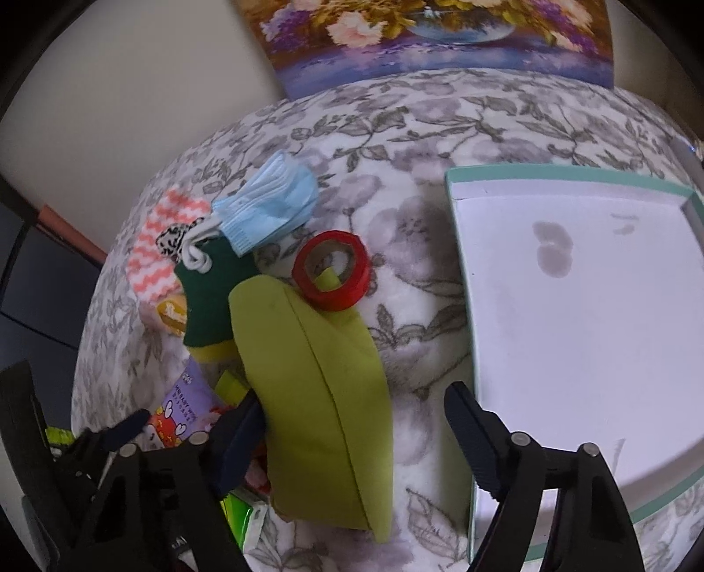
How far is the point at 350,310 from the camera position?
175 millimetres

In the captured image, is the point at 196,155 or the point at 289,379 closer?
the point at 289,379

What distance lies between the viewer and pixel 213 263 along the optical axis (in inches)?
7.21

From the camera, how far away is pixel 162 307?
0.188 meters

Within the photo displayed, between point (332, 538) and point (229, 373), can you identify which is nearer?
point (332, 538)

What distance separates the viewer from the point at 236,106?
1.352 ft

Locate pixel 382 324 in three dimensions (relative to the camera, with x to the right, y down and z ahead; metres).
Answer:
(0.016, 0.009, 0.168)

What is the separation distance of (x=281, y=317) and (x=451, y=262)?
0.111m

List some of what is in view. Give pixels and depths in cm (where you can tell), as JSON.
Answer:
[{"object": "flower painting", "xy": [431, 31]}, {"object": "teal box lid", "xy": [585, 185]}, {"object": "red tape roll", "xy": [334, 268], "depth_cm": 19.4}, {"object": "blue face mask", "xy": [268, 206], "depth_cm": 17.4}, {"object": "olive green cloth", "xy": [317, 387], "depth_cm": 11.3}]

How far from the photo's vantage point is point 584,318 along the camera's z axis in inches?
4.79

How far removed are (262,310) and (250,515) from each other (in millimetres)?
133

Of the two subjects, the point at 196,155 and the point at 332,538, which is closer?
the point at 332,538

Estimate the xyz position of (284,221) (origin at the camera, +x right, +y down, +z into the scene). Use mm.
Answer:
(-53, -65, 187)

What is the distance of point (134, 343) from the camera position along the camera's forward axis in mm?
260

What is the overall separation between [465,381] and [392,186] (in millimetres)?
161

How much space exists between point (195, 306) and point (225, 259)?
4.5 centimetres

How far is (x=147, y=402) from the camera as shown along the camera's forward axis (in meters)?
0.216

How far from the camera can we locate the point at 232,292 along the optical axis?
166mm
